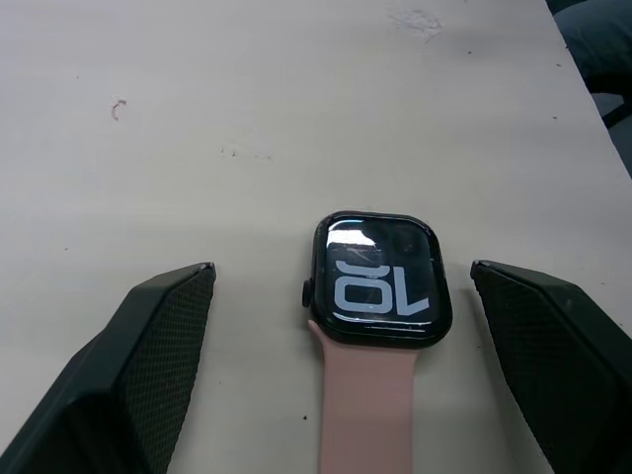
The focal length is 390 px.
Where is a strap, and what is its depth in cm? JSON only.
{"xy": [367, 404], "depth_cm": 8.7}
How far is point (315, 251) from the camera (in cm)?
10.0
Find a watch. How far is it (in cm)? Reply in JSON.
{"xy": [376, 295], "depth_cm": 9.3}
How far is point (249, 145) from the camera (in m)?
0.13
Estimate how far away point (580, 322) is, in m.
0.07
